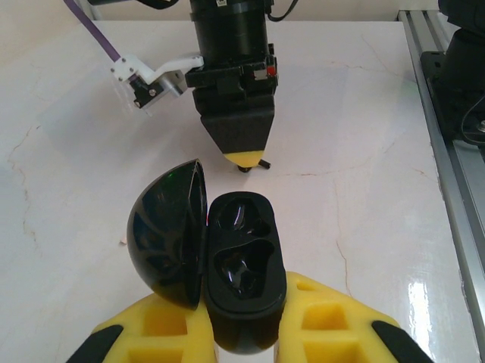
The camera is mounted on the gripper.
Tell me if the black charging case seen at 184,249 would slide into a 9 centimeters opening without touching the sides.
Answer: Yes.
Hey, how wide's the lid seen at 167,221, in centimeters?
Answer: That'd be about 2.1 centimeters.
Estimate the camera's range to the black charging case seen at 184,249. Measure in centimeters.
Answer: The camera is 6.6 centimeters from the black charging case seen at 184,249.
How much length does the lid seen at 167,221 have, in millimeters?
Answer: 31 millimeters or so.
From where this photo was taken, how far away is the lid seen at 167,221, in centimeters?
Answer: Approximately 6.8 centimeters.
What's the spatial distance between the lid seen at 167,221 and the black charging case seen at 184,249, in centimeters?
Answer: About 0.8 centimeters, straight-line.
